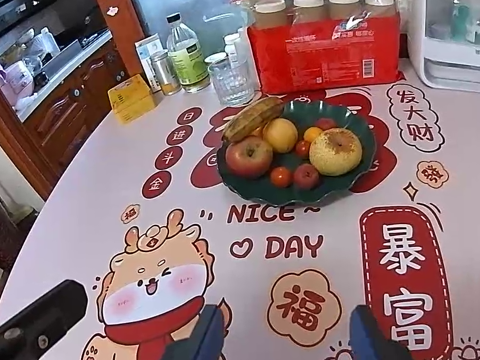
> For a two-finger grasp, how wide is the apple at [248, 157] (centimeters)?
6.6
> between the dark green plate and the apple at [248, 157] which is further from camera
dark green plate
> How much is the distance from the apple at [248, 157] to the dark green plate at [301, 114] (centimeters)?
16.1
